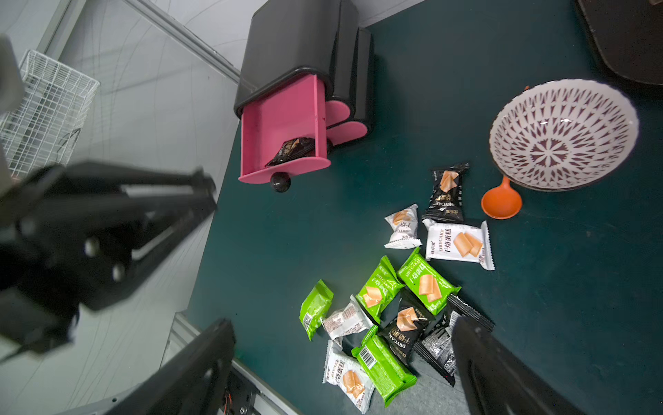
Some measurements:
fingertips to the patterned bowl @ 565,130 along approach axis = 0.21 m.
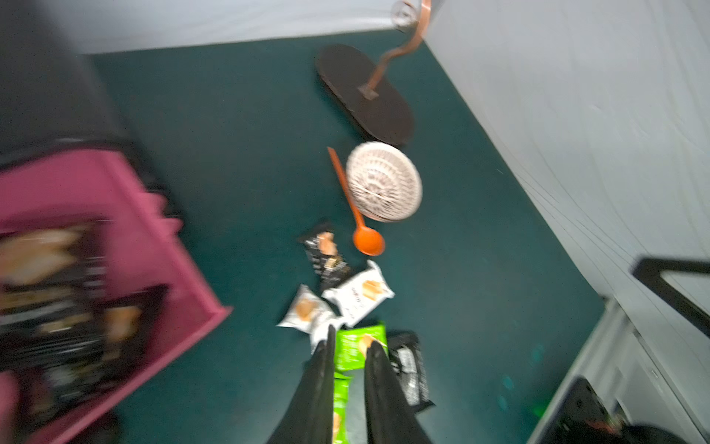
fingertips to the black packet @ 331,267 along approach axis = 0.21 m.
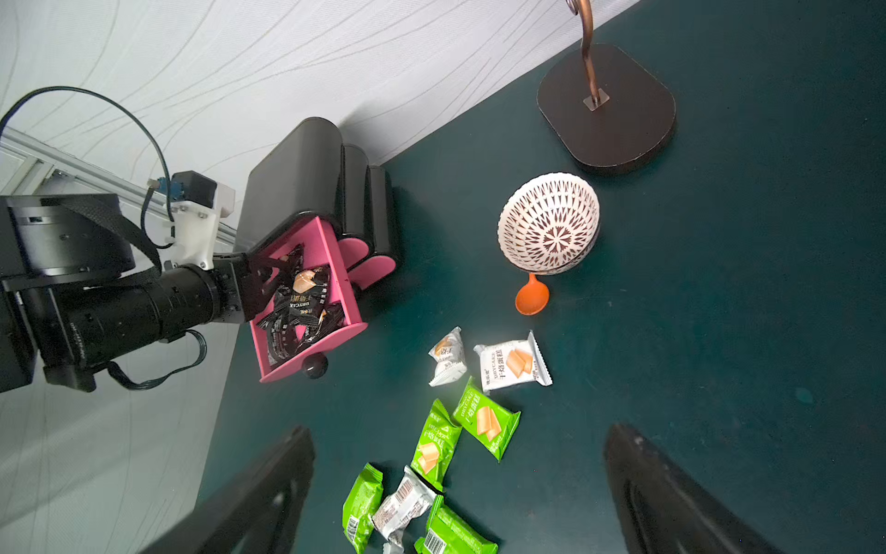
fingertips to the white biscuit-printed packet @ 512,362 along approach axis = 0.21 m.
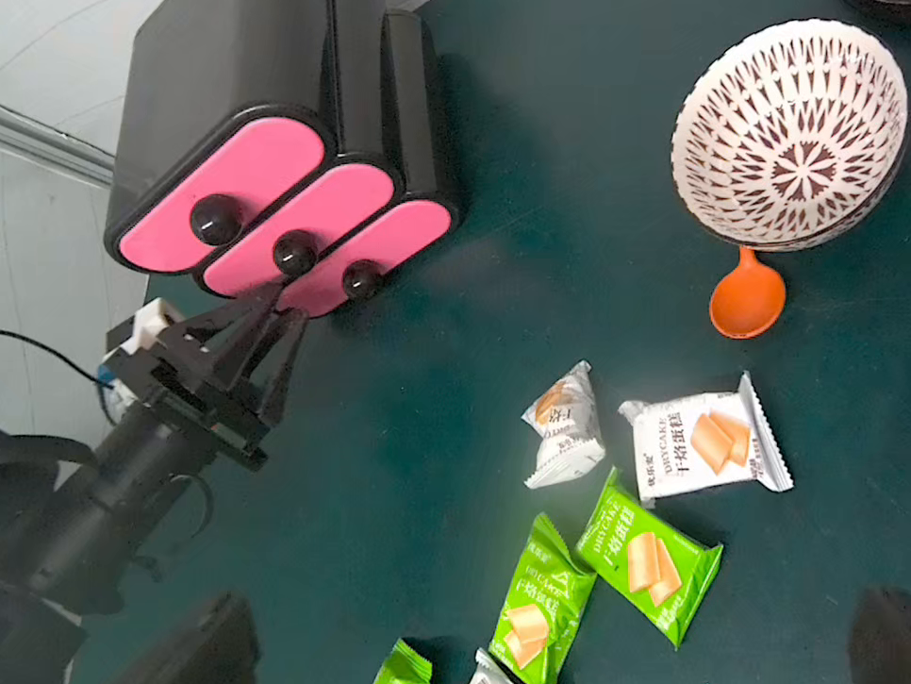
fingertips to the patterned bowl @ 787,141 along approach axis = 0.29 m.
